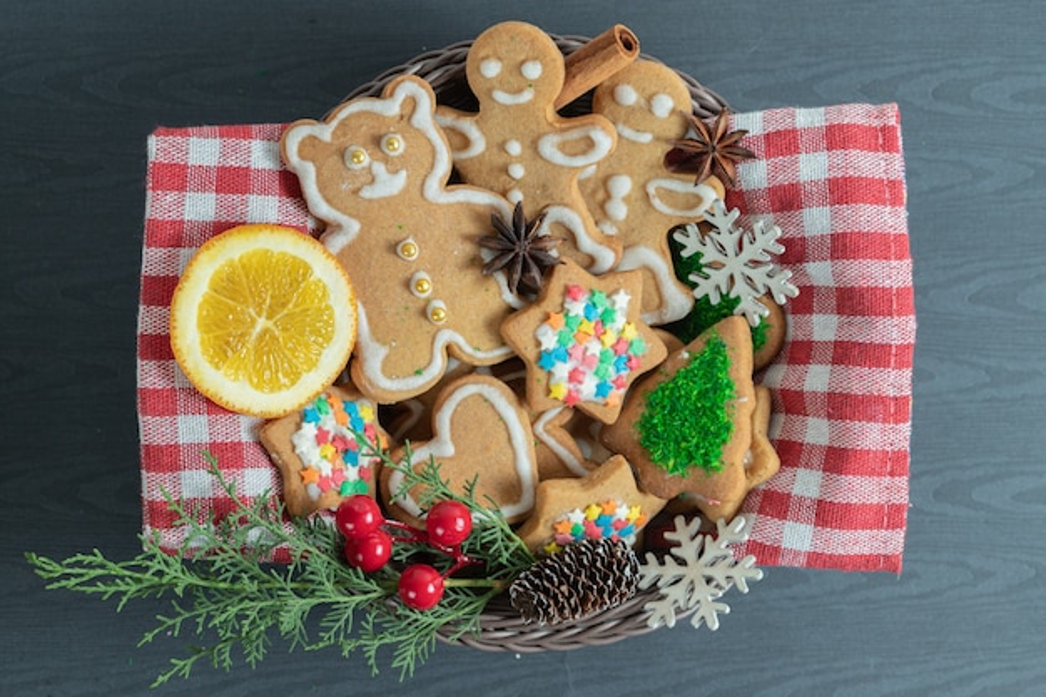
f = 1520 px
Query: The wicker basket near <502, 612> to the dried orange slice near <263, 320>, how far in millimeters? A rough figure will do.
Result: ~153 mm
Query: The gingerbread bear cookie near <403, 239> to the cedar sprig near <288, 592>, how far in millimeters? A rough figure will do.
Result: ~143 mm
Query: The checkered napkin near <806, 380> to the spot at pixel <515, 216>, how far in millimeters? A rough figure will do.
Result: ~135 mm
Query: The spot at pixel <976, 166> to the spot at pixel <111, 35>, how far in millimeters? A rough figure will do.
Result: ~386 mm
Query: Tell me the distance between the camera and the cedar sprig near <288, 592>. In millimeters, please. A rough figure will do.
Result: Maybe 574 mm.
